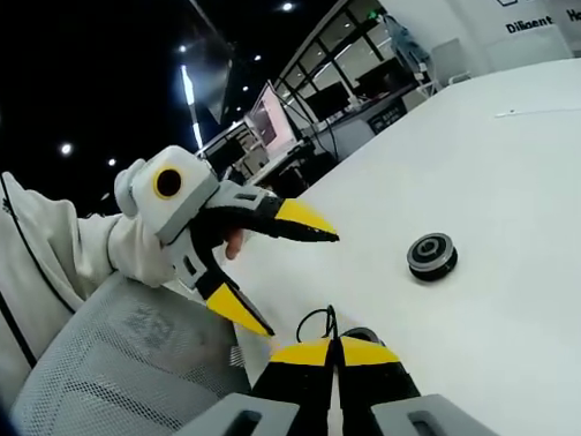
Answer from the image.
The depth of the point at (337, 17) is 2.98m.
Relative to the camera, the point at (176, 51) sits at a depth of 2.32m.
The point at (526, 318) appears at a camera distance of 0.08m.
